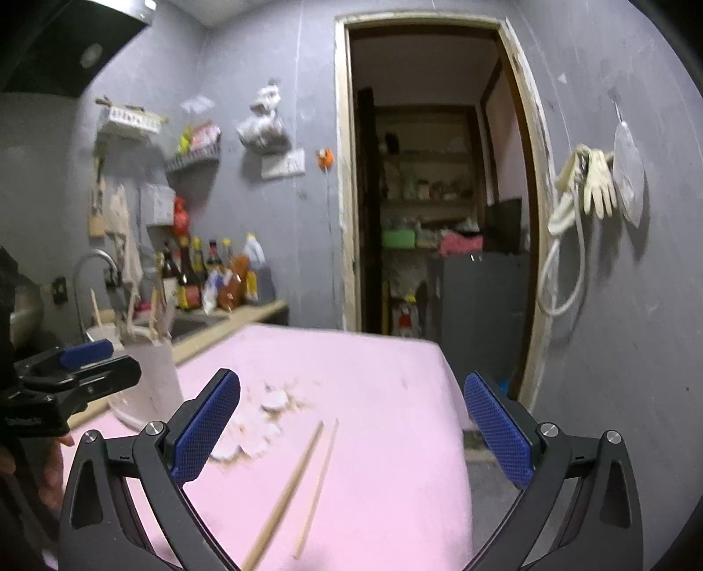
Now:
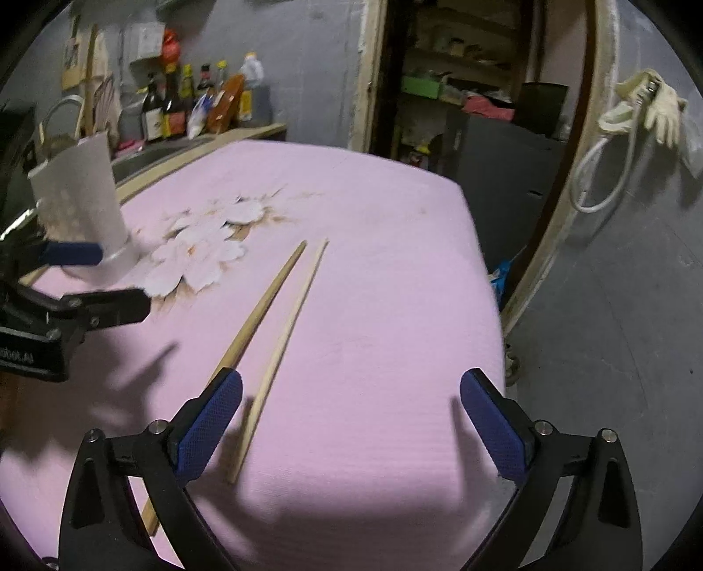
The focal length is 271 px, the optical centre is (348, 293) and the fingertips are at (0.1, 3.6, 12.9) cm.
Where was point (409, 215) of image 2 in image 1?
[397, 390]
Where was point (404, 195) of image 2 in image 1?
[393, 371]
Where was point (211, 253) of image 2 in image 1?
[257, 431]
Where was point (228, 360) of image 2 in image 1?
[278, 513]
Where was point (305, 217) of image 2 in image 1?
[319, 402]
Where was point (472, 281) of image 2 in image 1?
[451, 443]
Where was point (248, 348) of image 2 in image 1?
[291, 506]
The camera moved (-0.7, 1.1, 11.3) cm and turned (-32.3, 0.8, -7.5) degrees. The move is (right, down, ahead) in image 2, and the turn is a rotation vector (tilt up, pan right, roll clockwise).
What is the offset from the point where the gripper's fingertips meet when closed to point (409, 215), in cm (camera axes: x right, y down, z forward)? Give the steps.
In image 1: (397, 390)
Lens distortion: too large to triangulate
Depth: about 28.3 cm
Right of the camera: about 6.7 cm
Down from the camera: about -8.5 cm
Offset = (right, down, depth) - fingertips = (6.7, -8.5, 28.3) - (0.1, 3.6, 12.9) = (6.6, -12.1, 15.4) cm
Would closing now pinch that exact spot? no
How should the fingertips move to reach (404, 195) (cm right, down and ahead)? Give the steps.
In image 1: (393, 371)
Lens distortion: too large to triangulate
Depth: about 32.6 cm
Right of the camera: about 7.2 cm
Down from the camera: about -12.6 cm
Offset = (right, down, depth) - fingertips = (7.2, -12.6, 32.6) - (0.1, 3.6, 12.9) = (7.1, -16.2, 19.7) cm
Would closing now pinch that exact spot? no
